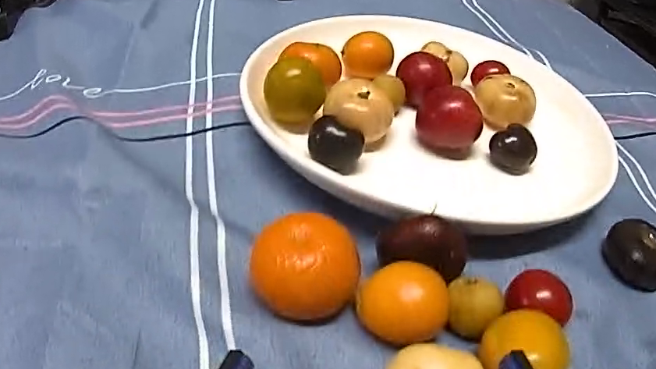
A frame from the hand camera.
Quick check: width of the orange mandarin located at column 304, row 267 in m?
About 0.045 meters.
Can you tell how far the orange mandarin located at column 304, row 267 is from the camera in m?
About 0.185 meters.
